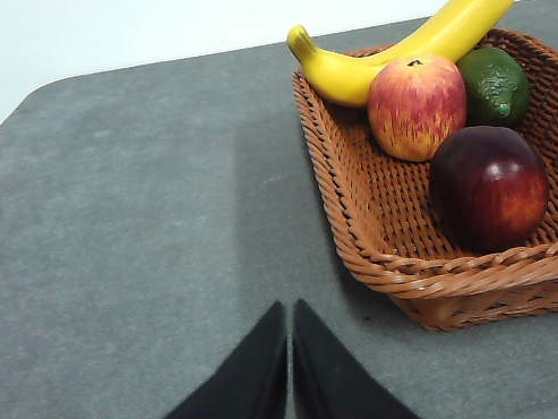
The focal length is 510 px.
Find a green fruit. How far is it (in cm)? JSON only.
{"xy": [497, 84], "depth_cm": 36.7}
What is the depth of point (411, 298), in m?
0.208
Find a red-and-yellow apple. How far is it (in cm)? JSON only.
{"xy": [415, 95], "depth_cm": 34.3}
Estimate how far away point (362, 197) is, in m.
0.315
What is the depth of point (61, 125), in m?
0.563
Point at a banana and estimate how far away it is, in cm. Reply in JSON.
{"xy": [341, 77], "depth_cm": 39.3}
